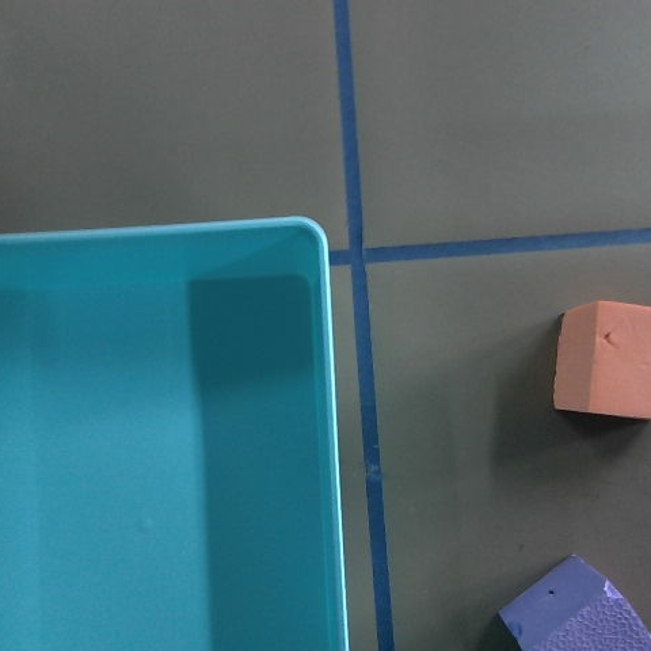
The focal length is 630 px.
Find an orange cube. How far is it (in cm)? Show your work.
Position in the image: (632, 360)
Opposite edges: (627, 416), (640, 306)
Size in pixels = √((640 − 627)² + (416 − 306)²) = 111 px
True size ≈ 6.0 cm
Depth = focal length × true size / size in pixels = 630 × 6.0 / 111 = 34.1 cm
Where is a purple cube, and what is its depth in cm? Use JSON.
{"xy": [571, 610], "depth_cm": 33.6}
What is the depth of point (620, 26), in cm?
41.2
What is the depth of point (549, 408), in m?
0.395
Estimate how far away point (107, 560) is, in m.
0.385
